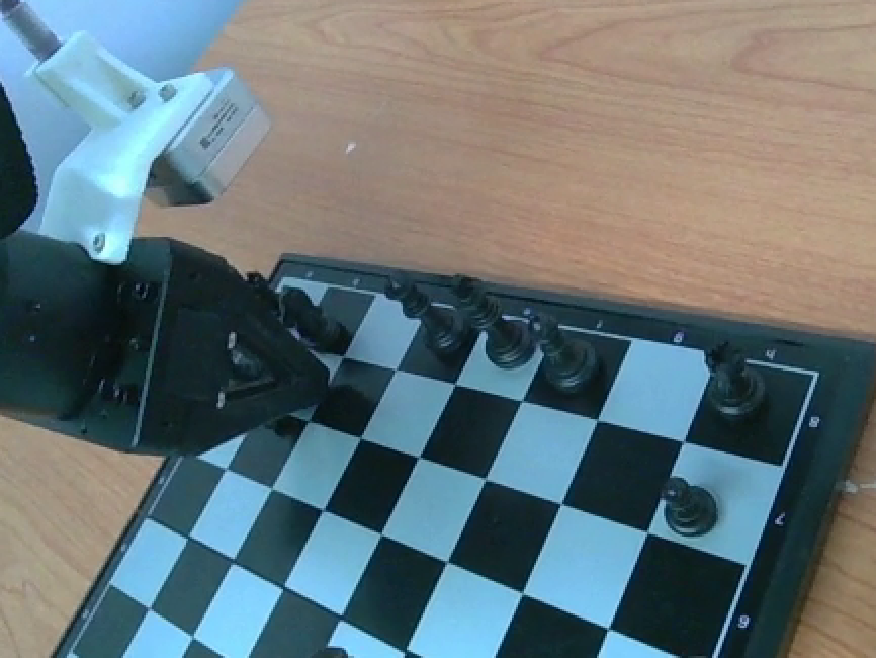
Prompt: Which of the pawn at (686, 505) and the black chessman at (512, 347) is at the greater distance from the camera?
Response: black chessman

